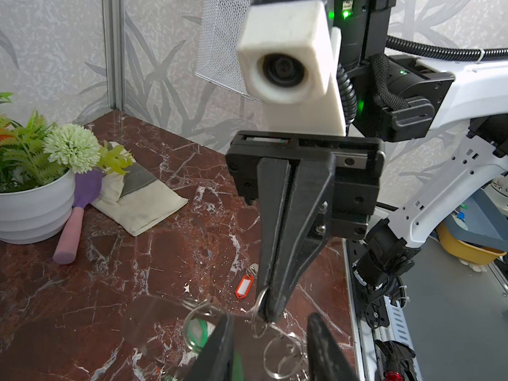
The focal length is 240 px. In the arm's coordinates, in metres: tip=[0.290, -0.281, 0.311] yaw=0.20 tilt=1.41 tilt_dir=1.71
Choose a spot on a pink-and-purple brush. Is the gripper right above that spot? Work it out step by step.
Pink-and-purple brush: pixel (73, 228)
Where the gripper would land: below the image
Gap right in the image ≈ -0.244 m
Gap up in the image ≈ 0.234 m
Image right, in the arm's axes = (cos(yaw), sin(yaw)) = (cos(0.20), sin(0.20)) = (0.980, 0.199)
Image up, in the arm's axes = (-sin(yaw), cos(yaw)) = (-0.199, 0.980)
Move = gap right · image right + gap up · image up = -0.244 · (0.980, 0.199) + 0.234 · (-0.199, 0.980) = (-0.286, 0.181) m
New position = tip + move = (0.290, -0.281) + (-0.286, 0.181) = (0.004, -0.100) m
Length of the move = √((-0.286)² + 0.181²) = 0.338 m
Lined up (within 0.02 m)? 0.338 ≥ 0.02, so no
